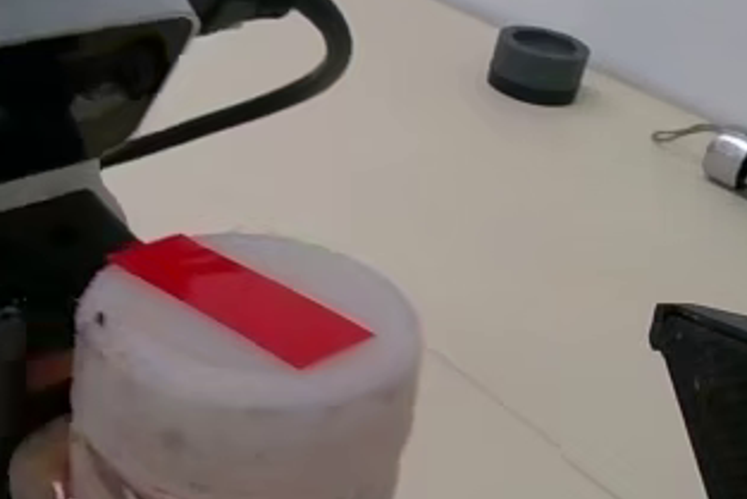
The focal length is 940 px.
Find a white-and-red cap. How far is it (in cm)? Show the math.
Position in the image: (244, 333)
Edges: (76, 411), (412, 424)
Span in pixels = √((412 − 76)² + (424 − 411)²) = 336 px
Physical span ≈ 3.9 cm
Depth = focal length × physical span ÷ span in pixels = 940 × 3.9 ÷ 336 = 10.9 cm
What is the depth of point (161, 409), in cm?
10.0
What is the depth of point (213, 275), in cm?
11.7
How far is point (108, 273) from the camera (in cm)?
11.7
